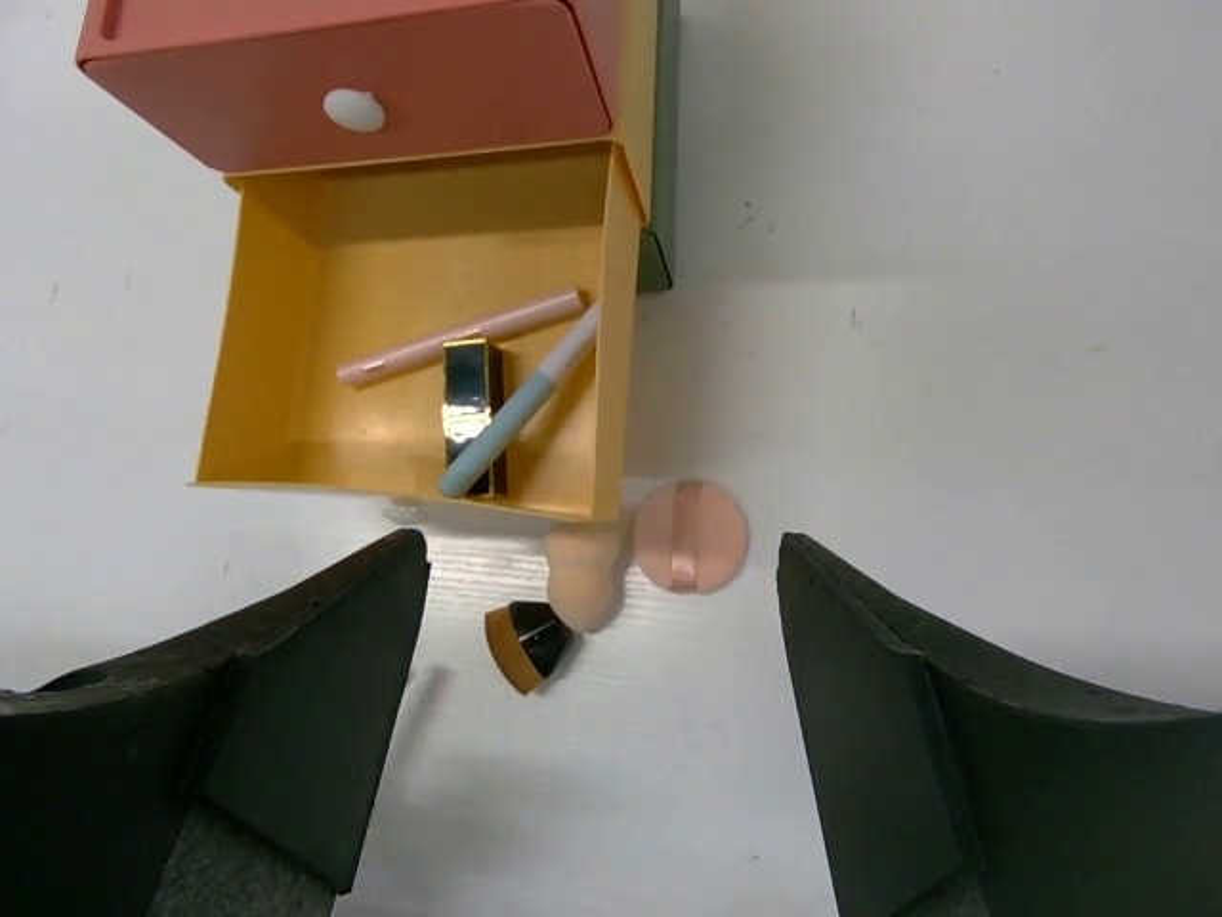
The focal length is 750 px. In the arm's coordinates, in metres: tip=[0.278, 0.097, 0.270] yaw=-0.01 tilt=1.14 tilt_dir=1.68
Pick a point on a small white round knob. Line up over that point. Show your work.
Small white round knob: at (354, 109)
Going straight down, the gripper lands at: (737, 610)
Gap right in the picture: about -0.115 m
Gap up in the picture: about 0.171 m
Picture right, in the arm's axes = (cos(yaw), sin(yaw)) = (cos(-0.01), sin(-0.01)) = (1.000, -0.010)
Picture up, in the arm's axes = (-sin(yaw), cos(yaw)) = (0.010, 1.000)
Move = gap right * picture right + gap up * picture up = -0.115 * (1.000, -0.010) + 0.171 * (0.010, 1.000) = (-0.113, 0.172) m
Target = tip + move = (0.278, 0.097) + (-0.113, 0.172) = (0.165, 0.269) m
Length of the move = sqrt((-0.113)^2 + 0.172^2) = 0.206 m
Lined up already (within 0.02 m)? 0.206 >= 0.02, so no
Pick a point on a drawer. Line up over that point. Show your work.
Drawer: at (363, 258)
Going straight down, the gripper lands at: (737, 610)
Gap right in the picture: about -0.180 m
Gap up in the picture: about 0.176 m
Picture right, in the arm's axes = (cos(yaw), sin(yaw)) = (cos(-0.01), sin(-0.01)) = (1.000, -0.010)
Picture up, in the arm's axes = (-sin(yaw), cos(yaw)) = (0.010, 1.000)
Move = gap right * picture right + gap up * picture up = -0.180 * (1.000, -0.010) + 0.176 * (0.010, 1.000) = (-0.178, 0.178) m
Target = tip + move = (0.278, 0.097) + (-0.178, 0.178) = (0.100, 0.275) m
Length of the move = sqrt((-0.178)^2 + 0.178^2) = 0.252 m
Lined up already (within 0.02 m)? 0.252 >= 0.02, so no
